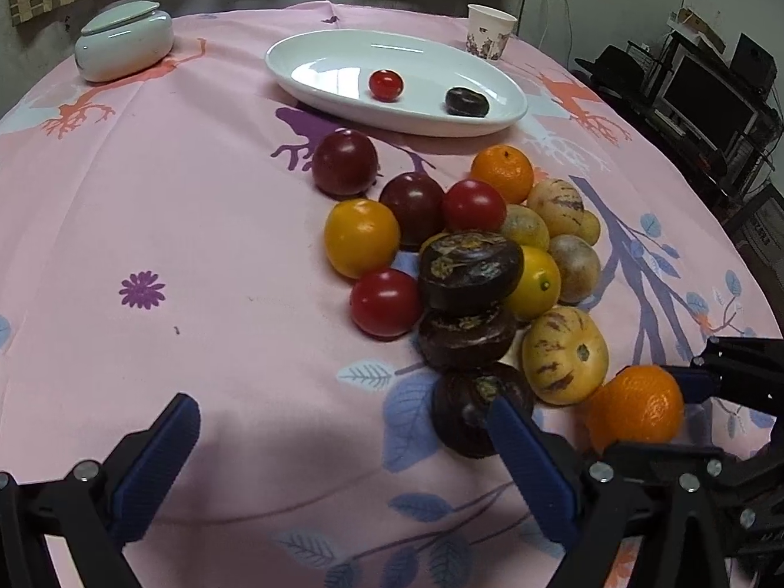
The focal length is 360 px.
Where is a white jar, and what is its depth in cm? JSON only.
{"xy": [131, 35], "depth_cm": 28.8}
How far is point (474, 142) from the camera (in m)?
0.270
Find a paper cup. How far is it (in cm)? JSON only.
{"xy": [491, 26], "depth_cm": 36.0}
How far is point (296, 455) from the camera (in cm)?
12.7
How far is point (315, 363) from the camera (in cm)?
15.2
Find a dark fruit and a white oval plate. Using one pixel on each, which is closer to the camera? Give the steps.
Dark fruit: pixel (347, 156), depth ≈ 19.3 cm
White oval plate: pixel (324, 69), depth ≈ 32.2 cm
Comparison: 19.3 < 32.2
Answer: dark fruit
